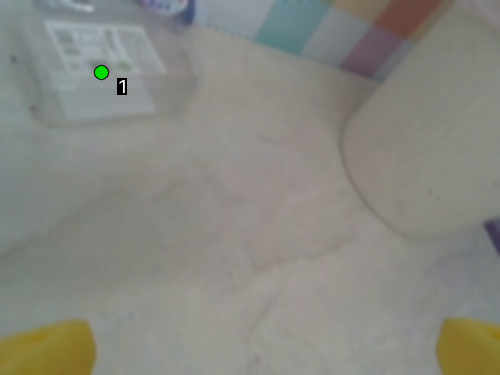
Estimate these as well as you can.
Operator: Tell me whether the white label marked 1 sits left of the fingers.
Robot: Yes
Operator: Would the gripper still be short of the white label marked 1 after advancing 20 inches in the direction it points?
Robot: No
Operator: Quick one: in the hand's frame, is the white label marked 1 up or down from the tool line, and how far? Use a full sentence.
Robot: The TCP, moving up or down in the tool frame to center on the white label marked 1, needs to go 2.0 inches up.
